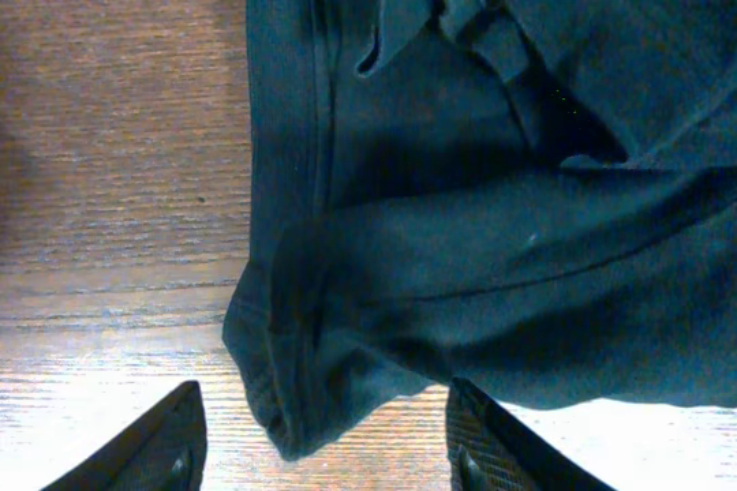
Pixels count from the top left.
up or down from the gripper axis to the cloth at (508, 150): up
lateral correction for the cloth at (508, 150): right
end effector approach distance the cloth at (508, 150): 2.0 inches
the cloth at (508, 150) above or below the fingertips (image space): above
